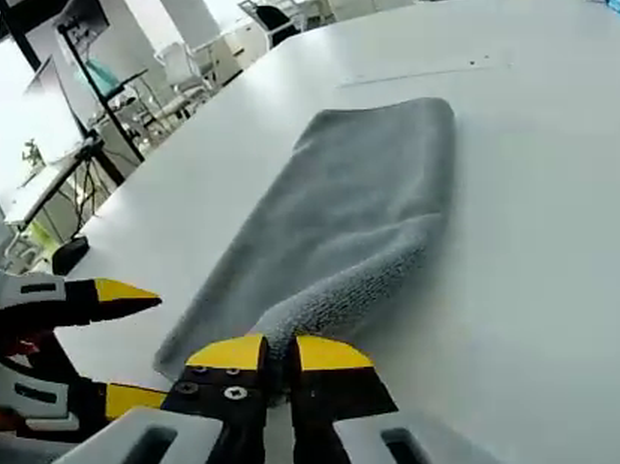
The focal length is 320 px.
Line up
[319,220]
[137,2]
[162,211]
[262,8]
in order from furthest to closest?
[137,2]
[262,8]
[162,211]
[319,220]

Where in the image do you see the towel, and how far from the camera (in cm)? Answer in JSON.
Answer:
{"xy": [354, 205], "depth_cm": 27.4}

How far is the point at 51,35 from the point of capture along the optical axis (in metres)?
2.798

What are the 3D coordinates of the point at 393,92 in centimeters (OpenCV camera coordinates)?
(13.0, -20.5, 42.9)

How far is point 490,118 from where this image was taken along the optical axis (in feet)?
0.987

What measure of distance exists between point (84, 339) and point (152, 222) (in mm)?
206

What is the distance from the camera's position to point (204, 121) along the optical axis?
2.263 feet

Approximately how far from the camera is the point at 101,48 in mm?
3373

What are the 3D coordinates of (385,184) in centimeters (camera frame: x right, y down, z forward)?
(6.8, -4.1, 27.5)

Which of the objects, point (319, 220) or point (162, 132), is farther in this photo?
point (162, 132)

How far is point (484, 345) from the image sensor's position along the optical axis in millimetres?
166

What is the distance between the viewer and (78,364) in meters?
0.275

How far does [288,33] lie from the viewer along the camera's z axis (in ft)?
7.558

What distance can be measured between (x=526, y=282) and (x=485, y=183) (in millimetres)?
105

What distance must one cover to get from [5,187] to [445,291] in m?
4.614

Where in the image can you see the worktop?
(556, 220)

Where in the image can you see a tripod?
[99,101]

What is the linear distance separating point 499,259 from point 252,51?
3.995 m

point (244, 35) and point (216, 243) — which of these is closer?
point (216, 243)

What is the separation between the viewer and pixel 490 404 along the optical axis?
0.459 ft
